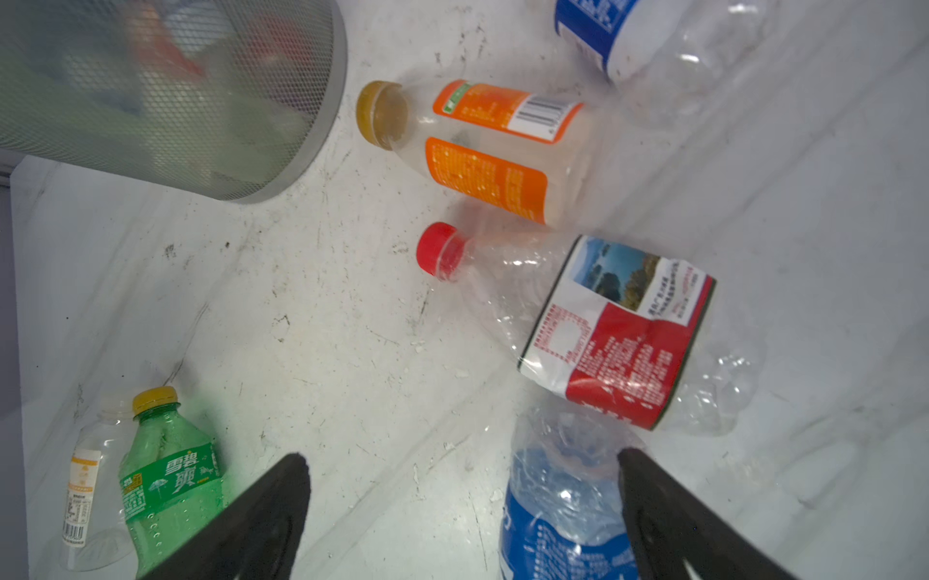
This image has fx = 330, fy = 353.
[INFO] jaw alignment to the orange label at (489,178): Right: 2 cm / up: 6 cm
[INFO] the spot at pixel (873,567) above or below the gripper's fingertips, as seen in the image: Below
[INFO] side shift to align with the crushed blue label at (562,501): Right: 4 cm
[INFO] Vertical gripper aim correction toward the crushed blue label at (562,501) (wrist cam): Down
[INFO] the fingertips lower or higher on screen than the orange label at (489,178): Lower
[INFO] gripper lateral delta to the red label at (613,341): Right: 7 cm
